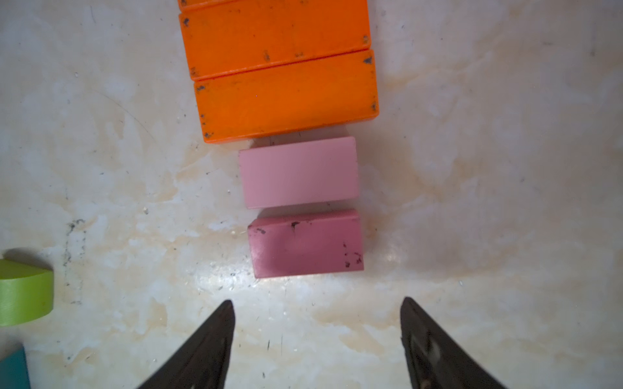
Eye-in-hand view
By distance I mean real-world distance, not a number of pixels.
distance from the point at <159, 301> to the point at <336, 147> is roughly 146mm
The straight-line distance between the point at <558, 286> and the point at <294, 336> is 161mm.
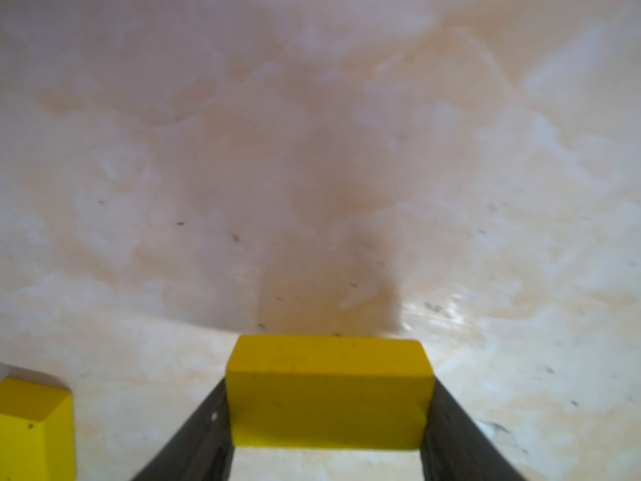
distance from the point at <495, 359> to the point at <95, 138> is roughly 173mm
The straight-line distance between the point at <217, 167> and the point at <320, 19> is 54mm.
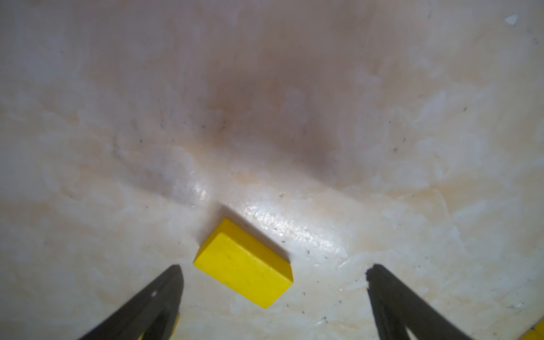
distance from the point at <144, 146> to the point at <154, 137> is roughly 8mm
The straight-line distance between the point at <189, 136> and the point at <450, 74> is 152mm.
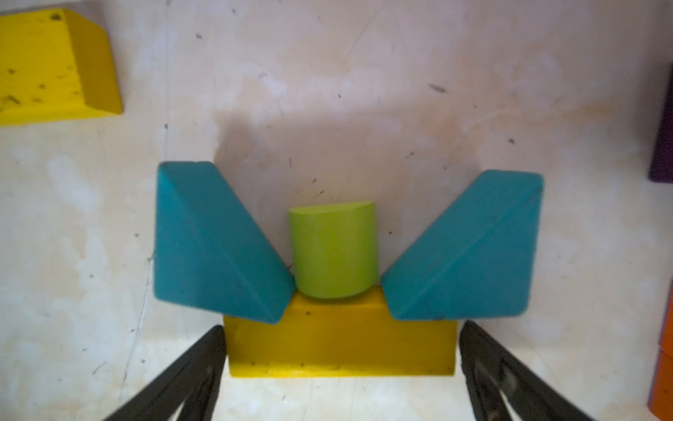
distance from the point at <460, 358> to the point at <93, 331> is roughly 171mm
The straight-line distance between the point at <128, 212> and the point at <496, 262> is 142mm.
